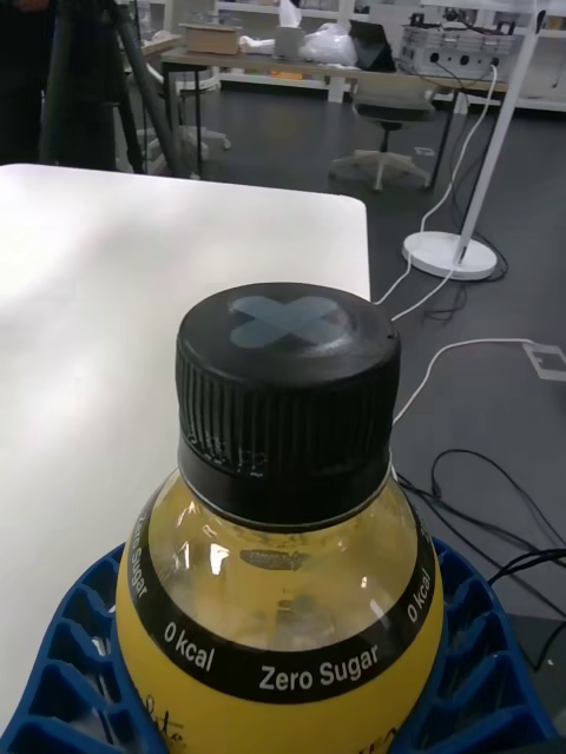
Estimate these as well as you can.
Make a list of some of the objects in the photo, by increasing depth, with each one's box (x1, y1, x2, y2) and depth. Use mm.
1. black cable: [527, 621, 566, 673]; 660 mm
2. black tripod: [39, 0, 182, 177]; 1124 mm
3. black cable: [430, 448, 566, 547]; 1214 mm
4. white plastic bag: [301, 24, 357, 67]; 2144 mm
5. cardboard box: [182, 24, 241, 55]; 2180 mm
6. white lamp stand: [402, 11, 545, 280]; 2221 mm
7. white plastic bag: [239, 35, 275, 55]; 2281 mm
8. office chair: [330, 74, 435, 191]; 2717 mm

